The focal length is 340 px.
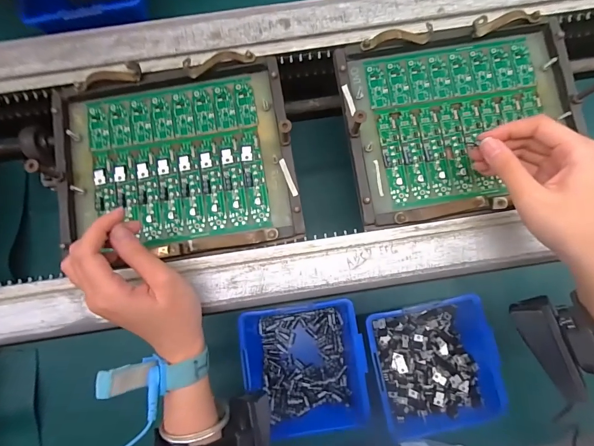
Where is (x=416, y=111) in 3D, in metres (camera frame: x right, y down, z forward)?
(0.117, -0.109, 0.337)

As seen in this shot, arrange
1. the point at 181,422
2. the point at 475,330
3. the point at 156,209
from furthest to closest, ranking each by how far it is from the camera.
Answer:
the point at 475,330 → the point at 156,209 → the point at 181,422

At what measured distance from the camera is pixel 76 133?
0.33 meters

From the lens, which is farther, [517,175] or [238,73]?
[238,73]

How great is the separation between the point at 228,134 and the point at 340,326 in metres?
0.24

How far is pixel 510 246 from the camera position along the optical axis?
30.7 centimetres

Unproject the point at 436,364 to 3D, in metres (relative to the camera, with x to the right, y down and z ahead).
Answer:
(0.157, 0.159, 0.387)

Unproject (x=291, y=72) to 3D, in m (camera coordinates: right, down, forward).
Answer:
(-0.006, -0.165, 0.377)

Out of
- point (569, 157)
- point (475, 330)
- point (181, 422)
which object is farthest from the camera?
point (475, 330)

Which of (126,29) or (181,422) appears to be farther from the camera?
(126,29)

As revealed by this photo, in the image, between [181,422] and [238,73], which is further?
[238,73]

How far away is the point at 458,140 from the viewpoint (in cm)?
33.2

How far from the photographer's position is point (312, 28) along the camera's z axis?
0.34 m

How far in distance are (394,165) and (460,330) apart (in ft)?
0.67

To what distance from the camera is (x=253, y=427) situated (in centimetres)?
29.0

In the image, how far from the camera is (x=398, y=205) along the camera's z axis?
1.066 ft

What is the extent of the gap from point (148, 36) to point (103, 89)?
0.07 m

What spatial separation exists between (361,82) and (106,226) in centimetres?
26.2

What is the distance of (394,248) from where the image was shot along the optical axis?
30.7 cm

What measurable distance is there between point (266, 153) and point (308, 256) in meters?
0.11

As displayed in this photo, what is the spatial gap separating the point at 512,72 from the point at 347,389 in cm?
37.2

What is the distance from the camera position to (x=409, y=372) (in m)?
0.38

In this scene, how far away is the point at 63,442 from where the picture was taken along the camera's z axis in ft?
1.39
